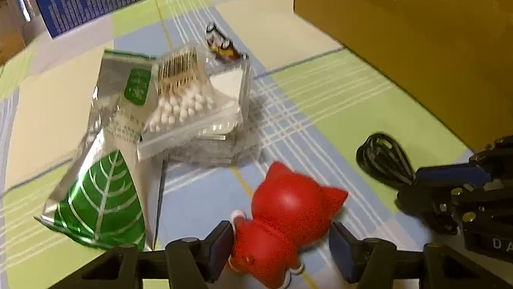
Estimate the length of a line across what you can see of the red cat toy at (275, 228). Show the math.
Real span ≈ 5.6 cm
Endpoints: (249, 273), (307, 176)
Span in pixels = √((307 - 249)² + (273 - 176)²) = 113 px
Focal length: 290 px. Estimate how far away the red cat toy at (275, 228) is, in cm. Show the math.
Distance from the camera = focal length × real span / span in pixels = 290 × 5.6 / 113 = 14.4 cm
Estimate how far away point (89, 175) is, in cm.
15.3
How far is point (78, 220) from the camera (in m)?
0.143
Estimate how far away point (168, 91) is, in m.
0.182
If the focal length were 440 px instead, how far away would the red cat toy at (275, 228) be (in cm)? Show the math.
Distance from the camera = focal length × real span / span in pixels = 440 × 5.6 / 113 = 21.8 cm
